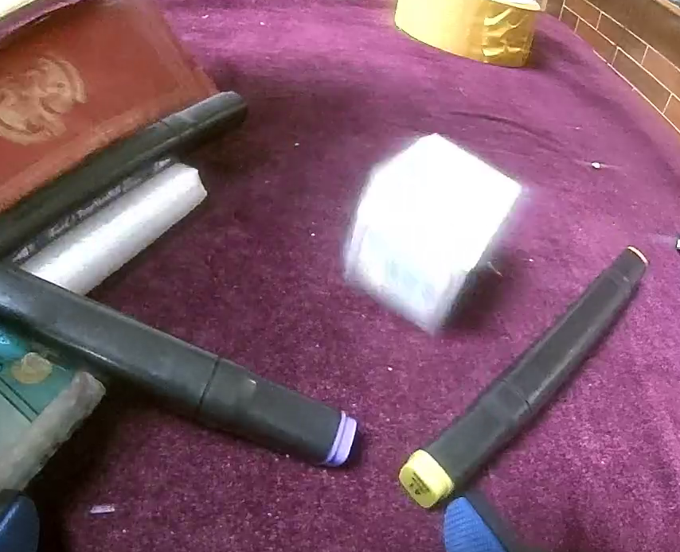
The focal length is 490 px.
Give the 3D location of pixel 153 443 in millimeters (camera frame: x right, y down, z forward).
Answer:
(-46, 42, 111)

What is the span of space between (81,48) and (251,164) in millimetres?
82

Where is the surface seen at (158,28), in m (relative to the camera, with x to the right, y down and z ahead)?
(-0.069, -0.107, 0.176)

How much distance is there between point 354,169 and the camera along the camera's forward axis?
0.657 feet

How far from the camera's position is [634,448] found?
0.132 meters

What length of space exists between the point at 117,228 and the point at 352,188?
0.298 ft

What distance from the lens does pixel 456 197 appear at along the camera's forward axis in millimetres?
138

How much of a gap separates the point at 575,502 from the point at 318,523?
0.075m

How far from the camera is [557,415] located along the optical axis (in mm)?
136

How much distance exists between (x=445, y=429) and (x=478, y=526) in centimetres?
2.9

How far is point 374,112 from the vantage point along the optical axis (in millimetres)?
238

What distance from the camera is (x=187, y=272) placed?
0.150 m

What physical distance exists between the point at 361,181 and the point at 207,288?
81 millimetres

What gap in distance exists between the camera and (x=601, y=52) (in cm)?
94.8

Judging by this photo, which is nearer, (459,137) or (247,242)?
(247,242)

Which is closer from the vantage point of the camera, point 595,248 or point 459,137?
point 595,248

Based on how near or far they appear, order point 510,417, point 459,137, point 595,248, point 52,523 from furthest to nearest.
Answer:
point 459,137 > point 595,248 > point 510,417 > point 52,523

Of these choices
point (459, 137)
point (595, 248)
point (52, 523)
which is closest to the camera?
point (52, 523)

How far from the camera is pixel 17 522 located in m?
0.075

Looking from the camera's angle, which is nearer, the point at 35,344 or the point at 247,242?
the point at 35,344

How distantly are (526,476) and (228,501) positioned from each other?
0.081 metres

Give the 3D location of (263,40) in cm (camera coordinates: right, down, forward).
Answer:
(-4.2, -15.6, 29.2)

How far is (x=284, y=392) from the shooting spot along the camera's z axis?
108 millimetres
